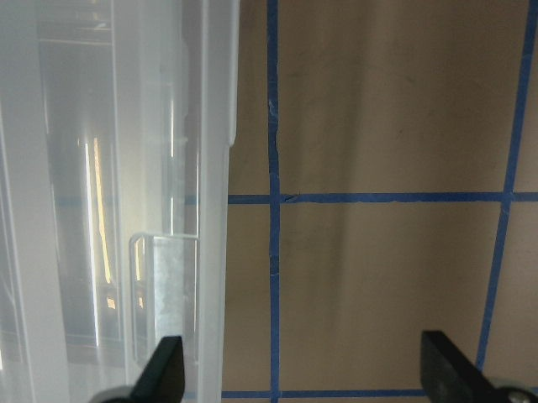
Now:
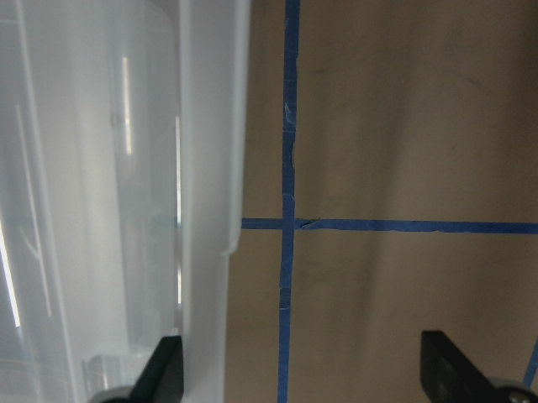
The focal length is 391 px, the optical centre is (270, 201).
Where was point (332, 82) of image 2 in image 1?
[304, 83]
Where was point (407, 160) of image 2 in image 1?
[366, 143]
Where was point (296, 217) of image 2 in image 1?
[281, 192]
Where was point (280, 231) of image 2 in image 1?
[268, 205]
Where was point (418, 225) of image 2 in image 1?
[379, 196]
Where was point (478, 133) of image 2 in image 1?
[419, 119]
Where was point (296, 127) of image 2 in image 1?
[278, 118]
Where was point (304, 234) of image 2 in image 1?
[288, 207]
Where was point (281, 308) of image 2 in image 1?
[271, 274]
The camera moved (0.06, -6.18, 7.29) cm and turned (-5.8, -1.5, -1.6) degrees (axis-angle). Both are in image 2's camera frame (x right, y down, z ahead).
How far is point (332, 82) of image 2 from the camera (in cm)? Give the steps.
Match in image 1: (304, 83)
Lens distortion: small
With the camera's turn undone = (304, 83) rotated by (5.8, 1.5, 1.6) degrees = (320, 39)
Shift in y = 39 - 82 = -43 px
Pixels from centre = 39 - 201 = -162 px
Depth = (focal length * move down - pixels from centre * move ahead) / shift = (391 * (-6.18) - (-162) * 7.29) / (-43) = (-2416.38 - (-1180.98)) / (-43) = -1235.4 / (-43) = 28.7 cm
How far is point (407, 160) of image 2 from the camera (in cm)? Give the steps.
Match in image 1: (366, 143)
Lens distortion: small
With the camera's turn undone = (366, 143) rotated by (5.8, 1.5, 1.6) degrees = (381, 104)
Shift in y = 104 - 160 = -56 px
Pixels from centre = 104 - 201 = -97 px
Depth = (focal length * move down - pixels from centre * move ahead) / shift = (391 * (-6.18) - (-97) * 7.29) / (-56) = (-2416.38 - (-707.13)) / (-56) = -1709.25 / (-56) = 30.5 cm
